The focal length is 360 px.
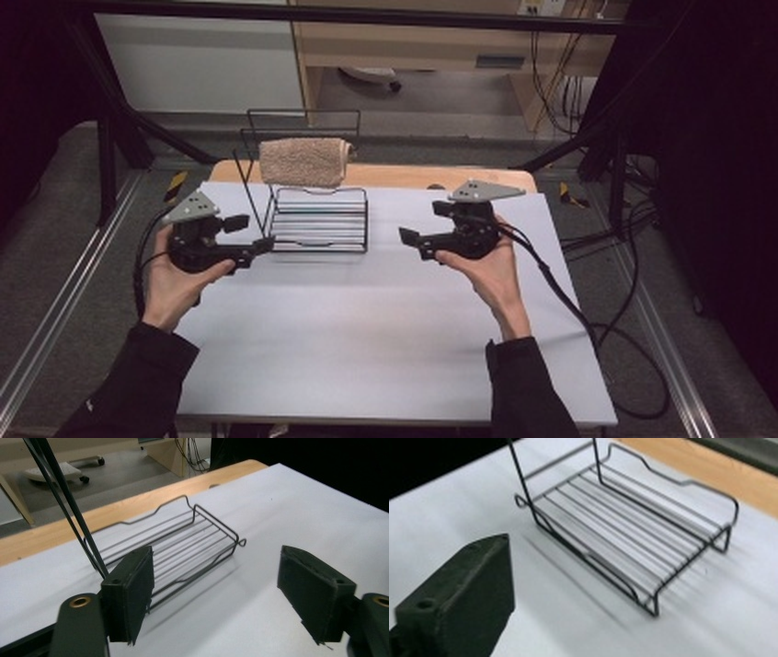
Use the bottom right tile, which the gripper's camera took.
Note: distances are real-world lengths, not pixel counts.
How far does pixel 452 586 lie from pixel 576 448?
50.6cm

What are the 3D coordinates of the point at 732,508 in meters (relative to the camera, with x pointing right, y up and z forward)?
(0.177, 0.047, 0.407)

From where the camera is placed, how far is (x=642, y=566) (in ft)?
1.213

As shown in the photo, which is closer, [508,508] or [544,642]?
[544,642]

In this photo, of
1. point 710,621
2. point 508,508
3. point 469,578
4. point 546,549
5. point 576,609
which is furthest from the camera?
point 508,508

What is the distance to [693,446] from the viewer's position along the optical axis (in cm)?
53.9

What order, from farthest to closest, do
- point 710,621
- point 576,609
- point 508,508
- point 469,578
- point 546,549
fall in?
point 508,508, point 546,549, point 576,609, point 710,621, point 469,578

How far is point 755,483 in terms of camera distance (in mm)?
458

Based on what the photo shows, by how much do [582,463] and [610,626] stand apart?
277mm

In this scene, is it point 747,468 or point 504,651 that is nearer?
point 504,651

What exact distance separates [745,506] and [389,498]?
1479 millimetres

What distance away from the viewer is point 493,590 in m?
0.088

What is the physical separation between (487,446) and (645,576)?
1.410 meters

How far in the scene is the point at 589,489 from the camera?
0.475 metres

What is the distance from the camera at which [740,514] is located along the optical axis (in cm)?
39.8

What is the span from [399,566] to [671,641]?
314 mm

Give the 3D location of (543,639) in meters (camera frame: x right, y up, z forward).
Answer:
(-0.035, -0.082, 0.331)

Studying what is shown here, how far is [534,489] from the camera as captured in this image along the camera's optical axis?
49.4cm

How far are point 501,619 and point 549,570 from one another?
29.5 cm

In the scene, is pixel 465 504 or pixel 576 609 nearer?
pixel 576 609

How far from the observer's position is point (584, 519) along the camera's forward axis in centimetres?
43.6

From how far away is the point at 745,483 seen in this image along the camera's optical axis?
46.1 centimetres

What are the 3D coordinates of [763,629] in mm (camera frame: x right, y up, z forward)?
(156, -71, 298)
